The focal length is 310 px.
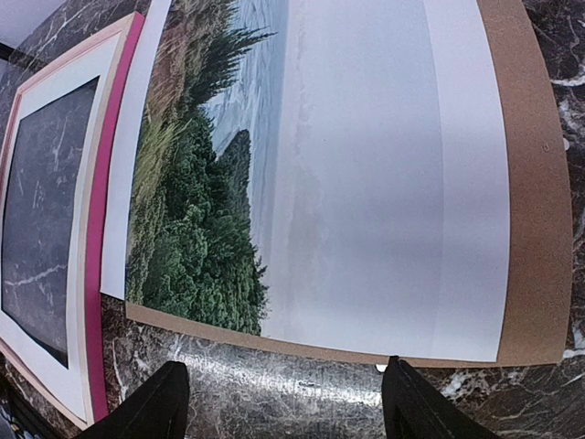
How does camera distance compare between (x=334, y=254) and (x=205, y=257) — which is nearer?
(x=334, y=254)

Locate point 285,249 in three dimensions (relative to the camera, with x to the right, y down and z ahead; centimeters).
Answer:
(0.1, 1.7, 18.0)

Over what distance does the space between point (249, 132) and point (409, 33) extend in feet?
0.402

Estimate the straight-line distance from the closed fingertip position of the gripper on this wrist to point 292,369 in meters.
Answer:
0.089

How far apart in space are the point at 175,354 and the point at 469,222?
21.2 centimetres

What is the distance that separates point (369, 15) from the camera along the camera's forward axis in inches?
6.81

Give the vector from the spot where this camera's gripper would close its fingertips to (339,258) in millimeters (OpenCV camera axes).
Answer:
(30, -31, 74)

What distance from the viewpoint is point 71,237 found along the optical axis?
0.831 feet

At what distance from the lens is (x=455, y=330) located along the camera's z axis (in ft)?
0.461

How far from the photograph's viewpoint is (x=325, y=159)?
0.577 feet

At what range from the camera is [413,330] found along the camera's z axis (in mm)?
149

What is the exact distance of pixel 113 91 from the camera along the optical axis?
0.243 meters

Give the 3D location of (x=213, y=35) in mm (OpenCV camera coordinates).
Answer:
(-57, -150, 219)

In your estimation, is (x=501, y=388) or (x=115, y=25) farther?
(x=115, y=25)

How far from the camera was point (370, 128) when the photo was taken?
0.168 meters

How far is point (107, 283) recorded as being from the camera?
0.237 metres

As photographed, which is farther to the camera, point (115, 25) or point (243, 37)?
point (115, 25)

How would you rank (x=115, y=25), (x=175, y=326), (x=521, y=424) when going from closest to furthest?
(x=521, y=424), (x=175, y=326), (x=115, y=25)

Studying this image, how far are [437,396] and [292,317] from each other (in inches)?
4.45

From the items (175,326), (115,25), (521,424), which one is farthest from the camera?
(115,25)

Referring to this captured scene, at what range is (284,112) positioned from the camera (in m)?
0.188

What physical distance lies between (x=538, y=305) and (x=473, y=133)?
0.100 m

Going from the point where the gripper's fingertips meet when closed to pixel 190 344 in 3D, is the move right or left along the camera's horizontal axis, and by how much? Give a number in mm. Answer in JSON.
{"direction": "left", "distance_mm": 67}

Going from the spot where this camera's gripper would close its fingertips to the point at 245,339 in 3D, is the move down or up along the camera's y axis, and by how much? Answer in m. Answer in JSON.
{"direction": "down", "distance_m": 0.022}

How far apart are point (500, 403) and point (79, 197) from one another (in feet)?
1.177

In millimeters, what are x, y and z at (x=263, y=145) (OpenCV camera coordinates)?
(-13, -46, 191)

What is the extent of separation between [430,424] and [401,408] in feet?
0.064
